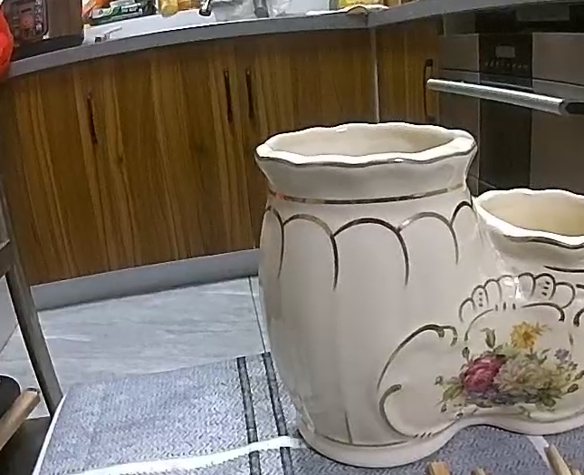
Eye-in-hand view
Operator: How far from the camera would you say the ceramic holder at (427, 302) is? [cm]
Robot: ~19 cm
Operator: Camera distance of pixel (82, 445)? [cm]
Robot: ~25 cm
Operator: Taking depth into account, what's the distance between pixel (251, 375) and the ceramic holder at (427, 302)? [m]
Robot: ~0.14 m
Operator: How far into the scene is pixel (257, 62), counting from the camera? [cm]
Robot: ~154 cm
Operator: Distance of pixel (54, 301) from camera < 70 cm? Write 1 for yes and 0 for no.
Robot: 0
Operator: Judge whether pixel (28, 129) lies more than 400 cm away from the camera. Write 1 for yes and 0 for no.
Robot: 0
